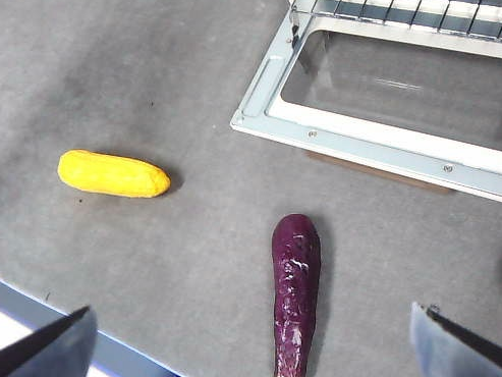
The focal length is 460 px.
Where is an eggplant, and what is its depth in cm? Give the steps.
Position in the image: (293, 303)
Opposite edges: (274, 313), (316, 313)
Apparent span = 316 − 274 = 42 px
Real span ≈ 3.6 cm
Distance = focal length × real span / apparent span = 460 × 3.6 / 42 = 39.4 cm
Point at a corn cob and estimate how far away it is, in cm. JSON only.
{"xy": [113, 174], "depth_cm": 47.9}
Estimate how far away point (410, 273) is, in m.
0.403
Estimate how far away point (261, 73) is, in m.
0.462
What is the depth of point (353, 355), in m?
0.395
